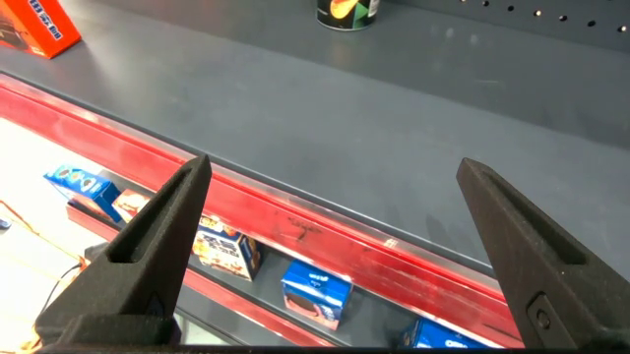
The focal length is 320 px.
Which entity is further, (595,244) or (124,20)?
(124,20)

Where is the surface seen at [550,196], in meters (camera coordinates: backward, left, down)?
(-0.235, -0.176, 0.015)

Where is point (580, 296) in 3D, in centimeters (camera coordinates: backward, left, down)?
(-6.7, -5.7, 2.6)

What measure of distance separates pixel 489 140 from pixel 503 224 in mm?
200

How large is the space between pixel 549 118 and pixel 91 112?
391 mm

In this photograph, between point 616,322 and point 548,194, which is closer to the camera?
point 616,322

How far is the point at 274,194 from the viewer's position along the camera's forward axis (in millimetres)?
226

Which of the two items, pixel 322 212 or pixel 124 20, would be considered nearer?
pixel 322 212

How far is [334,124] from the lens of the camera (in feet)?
0.858

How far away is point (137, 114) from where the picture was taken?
25.2 centimetres

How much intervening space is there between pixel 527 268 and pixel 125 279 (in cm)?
9.8

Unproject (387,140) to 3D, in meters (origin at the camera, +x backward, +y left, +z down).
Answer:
(-0.258, -0.060, -0.029)

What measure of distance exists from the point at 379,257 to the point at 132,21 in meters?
0.342

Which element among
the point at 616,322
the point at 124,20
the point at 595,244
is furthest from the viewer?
the point at 124,20

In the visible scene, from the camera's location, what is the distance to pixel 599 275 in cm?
7.2

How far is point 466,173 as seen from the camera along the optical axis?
4.64 inches

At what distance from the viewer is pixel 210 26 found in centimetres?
33.4

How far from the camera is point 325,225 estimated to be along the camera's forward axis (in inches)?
8.56

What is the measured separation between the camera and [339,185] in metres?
0.230

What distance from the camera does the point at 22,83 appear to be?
26.7 cm

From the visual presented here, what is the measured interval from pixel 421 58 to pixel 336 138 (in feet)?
0.486

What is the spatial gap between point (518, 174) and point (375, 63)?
0.533ft

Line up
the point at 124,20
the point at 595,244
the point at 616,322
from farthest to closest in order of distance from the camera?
the point at 124,20 > the point at 595,244 > the point at 616,322
